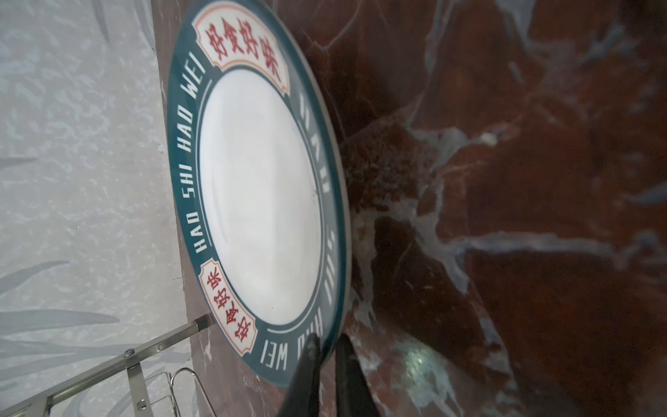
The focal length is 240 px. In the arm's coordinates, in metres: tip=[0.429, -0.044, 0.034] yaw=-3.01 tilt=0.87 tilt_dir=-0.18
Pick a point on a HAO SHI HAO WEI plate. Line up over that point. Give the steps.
HAO SHI HAO WEI plate: at (258, 181)
Spot straight below the gripper: (358, 318)
Offset right in the picture ~ -0.071 m
Offset up in the picture ~ 0.054 m
Picture right, in the arm's axes = (cos(yaw), sin(yaw)) = (cos(-3.01), sin(-3.01)) = (-0.991, -0.131)
Picture up, in the arm's axes = (-sin(yaw), cos(yaw)) = (0.131, -0.991)
Move = offset right * picture right + offset up * picture up = -0.071 * (-0.991, -0.131) + 0.054 * (0.131, -0.991) = (0.077, -0.044) m
Target = tip + move = (0.429, -0.044) + (0.077, -0.044) = (0.506, -0.088) m
Length of the move = sqrt(0.077**2 + (-0.044)**2) = 0.089 m
Lined up before moving (within 0.02 m)? 0.089 >= 0.02, so no
